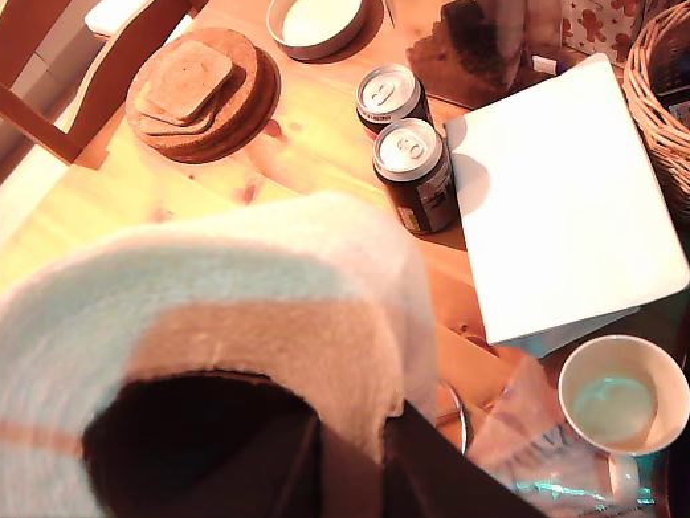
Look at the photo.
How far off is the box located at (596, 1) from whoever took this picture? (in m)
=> 0.563 m
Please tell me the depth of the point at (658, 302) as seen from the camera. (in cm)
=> 49.5 cm
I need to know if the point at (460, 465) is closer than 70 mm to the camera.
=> no
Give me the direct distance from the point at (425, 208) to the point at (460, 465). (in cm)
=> 46.4 cm
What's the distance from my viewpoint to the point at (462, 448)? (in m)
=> 0.505 m
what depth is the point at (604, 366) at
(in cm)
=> 44.7 cm
